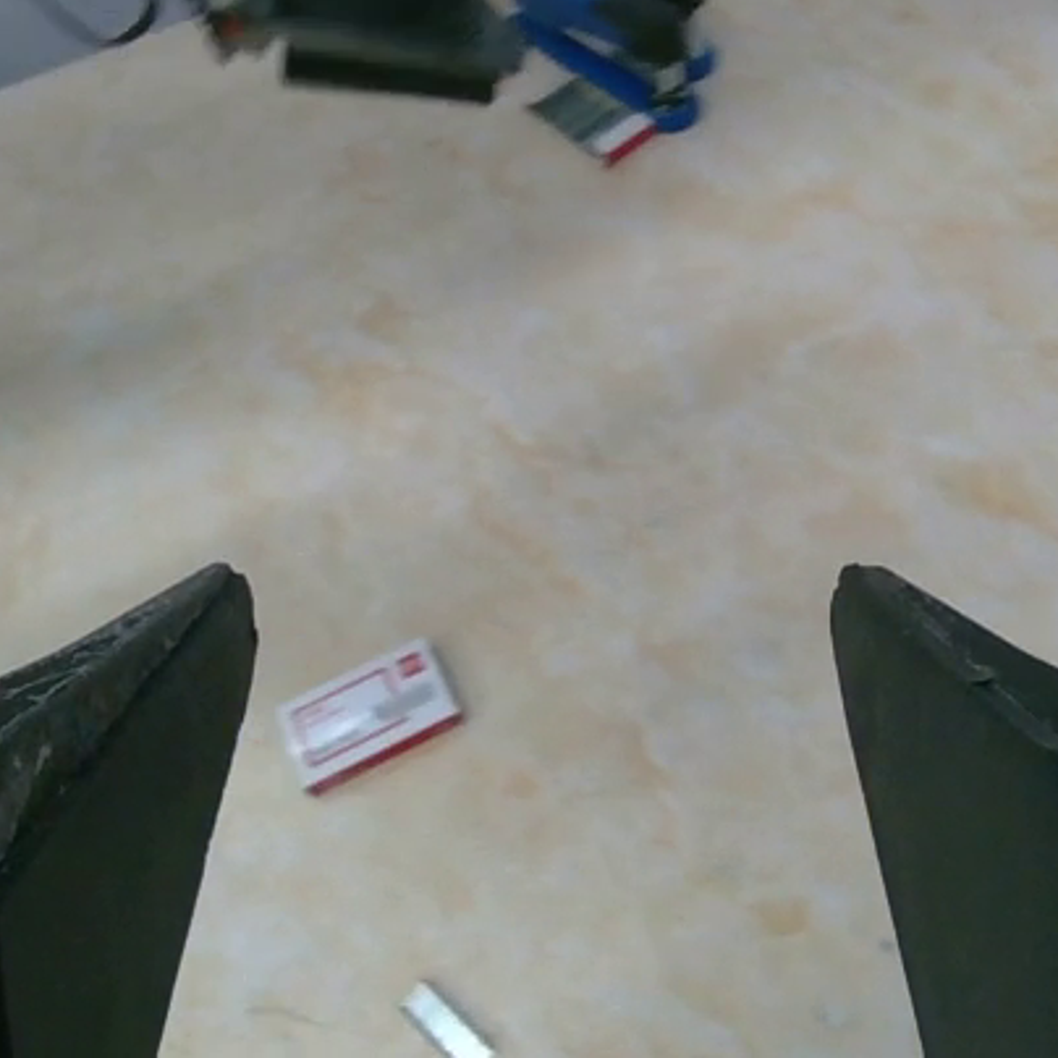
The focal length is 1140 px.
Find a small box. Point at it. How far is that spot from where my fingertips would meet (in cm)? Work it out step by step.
Where the fingertips would meet: pixel (549, 594), depth ~ 14.9 cm
Small box: pixel (352, 724), depth ~ 46.3 cm
Ahead = object depth - fingertip depth = 46.3 - 14.9 = 31.4 cm
Right of the fingertips ~ -8.9 cm
Down from the fingertips ~ 9.7 cm
Straight-line distance = sqrt(ahead**2 + right**2 + down**2) = sqrt(31.4**2 + (-8.9)**2 + 9.7**2) = 34.0 cm
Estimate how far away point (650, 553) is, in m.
0.51
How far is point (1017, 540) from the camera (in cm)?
48.9
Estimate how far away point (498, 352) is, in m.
0.58
